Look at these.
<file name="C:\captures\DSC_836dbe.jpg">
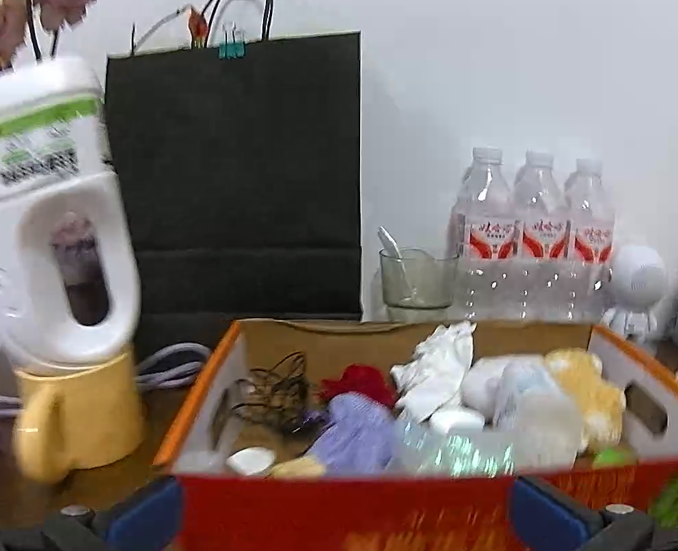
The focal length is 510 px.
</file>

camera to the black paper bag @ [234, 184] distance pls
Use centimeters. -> Roughly 45.7 cm
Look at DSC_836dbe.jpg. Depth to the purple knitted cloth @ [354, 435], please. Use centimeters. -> Roughly 33.6 cm
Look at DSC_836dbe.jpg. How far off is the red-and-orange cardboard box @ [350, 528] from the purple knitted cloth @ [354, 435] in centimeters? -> Roughly 12.0 cm
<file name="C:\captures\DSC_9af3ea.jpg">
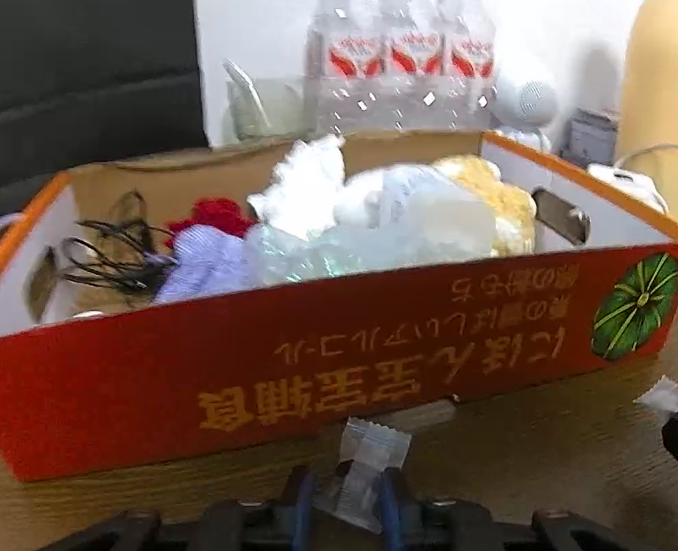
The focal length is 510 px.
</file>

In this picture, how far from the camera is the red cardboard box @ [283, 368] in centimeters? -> Roughly 17.1 cm
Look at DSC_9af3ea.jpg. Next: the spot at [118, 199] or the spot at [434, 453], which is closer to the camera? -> The spot at [434, 453]
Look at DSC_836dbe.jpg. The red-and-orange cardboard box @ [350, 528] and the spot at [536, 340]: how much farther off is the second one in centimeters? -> Roughly 21.1 cm
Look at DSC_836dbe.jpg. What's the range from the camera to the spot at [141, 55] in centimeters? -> Roughly 43.7 cm
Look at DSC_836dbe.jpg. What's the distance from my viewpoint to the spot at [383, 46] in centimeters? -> Roughly 52.5 cm
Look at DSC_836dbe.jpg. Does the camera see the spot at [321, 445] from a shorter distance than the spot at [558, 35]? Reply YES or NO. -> YES
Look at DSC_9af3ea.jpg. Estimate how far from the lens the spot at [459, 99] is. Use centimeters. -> Roughly 49.7 cm
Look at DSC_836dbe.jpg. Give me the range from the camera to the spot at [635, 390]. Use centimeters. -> Roughly 34.7 cm
